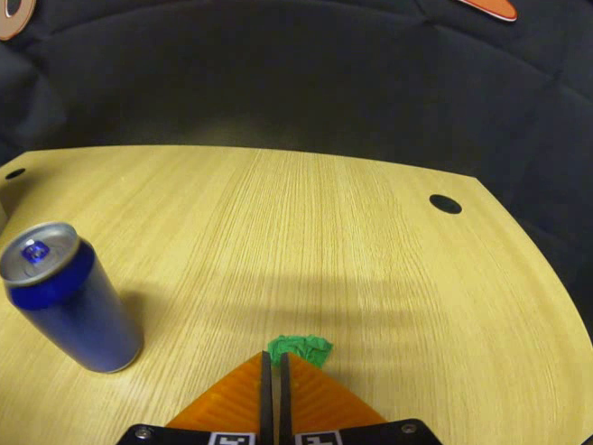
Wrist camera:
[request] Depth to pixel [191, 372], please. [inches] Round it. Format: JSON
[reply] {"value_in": 6}
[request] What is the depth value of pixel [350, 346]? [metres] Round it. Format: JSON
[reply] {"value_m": 0.20}
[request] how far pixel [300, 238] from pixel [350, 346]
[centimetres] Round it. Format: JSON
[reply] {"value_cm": 14}
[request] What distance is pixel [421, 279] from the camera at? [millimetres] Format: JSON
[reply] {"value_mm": 268}
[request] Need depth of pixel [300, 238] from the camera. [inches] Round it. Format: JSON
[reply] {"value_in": 12}
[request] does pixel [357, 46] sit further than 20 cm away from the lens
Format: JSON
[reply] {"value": true}
